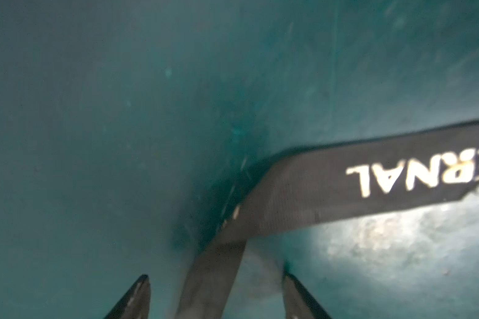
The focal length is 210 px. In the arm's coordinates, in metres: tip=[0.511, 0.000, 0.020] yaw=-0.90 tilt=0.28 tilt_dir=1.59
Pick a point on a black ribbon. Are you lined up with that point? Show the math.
Black ribbon: at (340, 187)
Spot straight below the gripper: (220, 272)
Error right in the image ≈ 0.047 m
Error up in the image ≈ 0.047 m
Image right, in the arm's axes = (cos(yaw), sin(yaw)) = (cos(-0.90), sin(-0.90)) = (0.622, -0.783)
Image up, in the arm's axes = (-sin(yaw), cos(yaw)) = (0.783, 0.622)
Move = error right · image right + error up · image up = 0.047 · (0.622, -0.783) + 0.047 · (0.783, 0.622) = (0.066, -0.008) m
New position = tip + move = (0.511, 0.000) + (0.066, -0.008) = (0.577, -0.008) m
Distance to move = √(0.066² + (-0.008)²) = 0.066 m
Lined up (within 0.02 m)? 0.066 ≥ 0.02, so no
